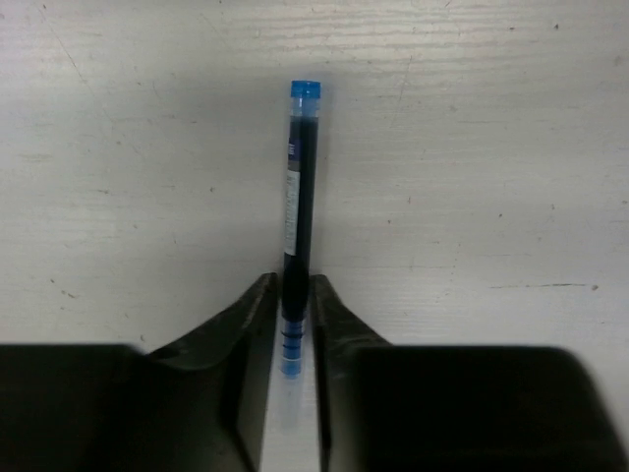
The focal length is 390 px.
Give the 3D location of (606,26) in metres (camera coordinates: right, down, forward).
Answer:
(0.093, -0.066, 0.119)

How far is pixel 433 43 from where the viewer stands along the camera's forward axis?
12.0 cm

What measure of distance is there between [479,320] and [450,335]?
1.3 cm

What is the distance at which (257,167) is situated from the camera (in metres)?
0.134

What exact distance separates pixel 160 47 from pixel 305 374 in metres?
0.135

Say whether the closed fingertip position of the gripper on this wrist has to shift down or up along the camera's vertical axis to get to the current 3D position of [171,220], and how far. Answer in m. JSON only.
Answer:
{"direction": "up", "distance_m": 0.024}

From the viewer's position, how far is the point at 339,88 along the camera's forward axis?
125mm

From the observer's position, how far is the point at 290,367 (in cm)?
16.1

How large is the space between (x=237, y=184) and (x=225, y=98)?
0.094 ft

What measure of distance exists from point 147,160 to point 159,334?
0.235 feet

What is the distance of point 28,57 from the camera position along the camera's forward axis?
122 millimetres

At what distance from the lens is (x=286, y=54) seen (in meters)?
0.122

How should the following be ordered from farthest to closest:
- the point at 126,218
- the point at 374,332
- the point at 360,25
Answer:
1. the point at 126,218
2. the point at 360,25
3. the point at 374,332

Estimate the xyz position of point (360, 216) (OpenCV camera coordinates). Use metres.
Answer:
(0.019, -0.008, 0.141)

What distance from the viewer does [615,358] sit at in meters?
0.163

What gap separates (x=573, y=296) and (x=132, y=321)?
178mm

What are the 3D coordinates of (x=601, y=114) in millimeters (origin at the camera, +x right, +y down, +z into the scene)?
(99, -42, 128)

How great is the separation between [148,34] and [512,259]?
14.9cm

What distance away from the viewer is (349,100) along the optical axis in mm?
127

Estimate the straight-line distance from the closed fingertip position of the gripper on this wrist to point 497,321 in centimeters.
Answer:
8.5

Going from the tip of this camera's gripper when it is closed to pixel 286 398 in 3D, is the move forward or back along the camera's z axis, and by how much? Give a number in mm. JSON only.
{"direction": "forward", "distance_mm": 22}

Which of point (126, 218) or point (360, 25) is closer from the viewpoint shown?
point (360, 25)

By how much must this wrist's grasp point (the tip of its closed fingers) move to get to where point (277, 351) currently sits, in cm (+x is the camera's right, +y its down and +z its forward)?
(-0.7, 2.9, 1.0)

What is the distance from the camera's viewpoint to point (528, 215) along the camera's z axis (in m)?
0.141

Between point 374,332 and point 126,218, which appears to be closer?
point 374,332

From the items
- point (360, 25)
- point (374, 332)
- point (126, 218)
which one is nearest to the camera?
point (374, 332)
